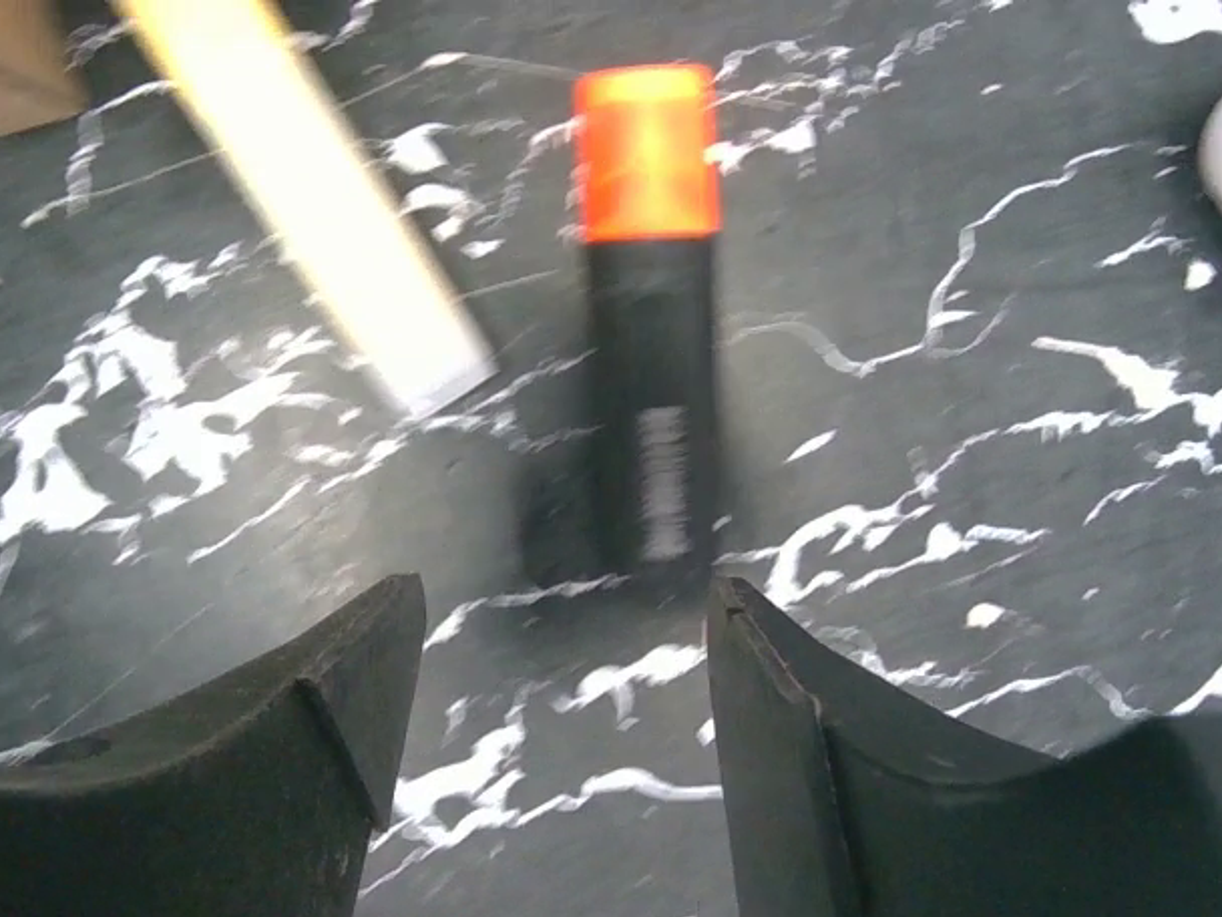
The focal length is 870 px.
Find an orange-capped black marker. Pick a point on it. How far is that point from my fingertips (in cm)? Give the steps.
Where the fingertips would meet: at (558, 595), depth ≈ 14.9 cm
Orange-capped black marker: at (642, 105), depth ≈ 17.2 cm
Forward = object depth - fingertip depth = 17.2 - 14.9 = 2.3 cm
Right of the fingertips ≈ 1.5 cm
Down from the fingertips ≈ -9.4 cm
Straight-line distance = √(forward² + right² + down²) = √(2.3² + 1.5² + (-9.4)²) = 9.8 cm
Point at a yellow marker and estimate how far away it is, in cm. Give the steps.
Pixel: (256, 99)
Opposite edges: (259, 218), (360, 149)
Apparent size = √((360 - 259)² + (218 - 149)²) = 122 px
True size ≈ 2.5 cm
Depth = focal length · true size / apparent size = 870 · 2.5 / 122 = 17.8 cm
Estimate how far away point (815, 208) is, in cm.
19.1
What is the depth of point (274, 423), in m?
0.195
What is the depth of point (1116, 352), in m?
0.198
